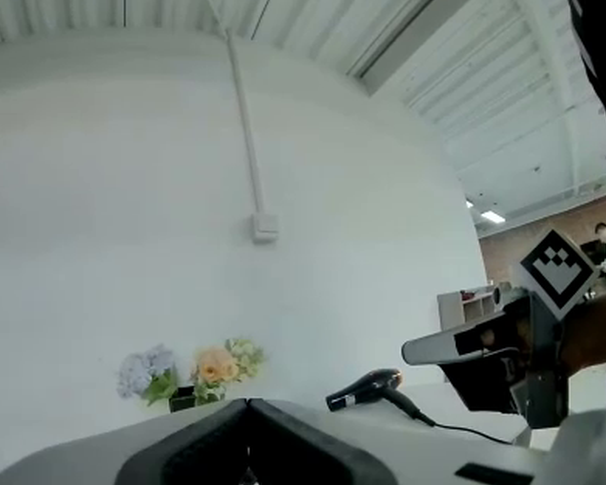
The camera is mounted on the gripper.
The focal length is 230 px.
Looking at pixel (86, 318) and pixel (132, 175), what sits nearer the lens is pixel (86, 318).
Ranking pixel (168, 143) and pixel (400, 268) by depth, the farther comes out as pixel (400, 268).
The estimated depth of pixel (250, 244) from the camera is 77.9 centimetres.
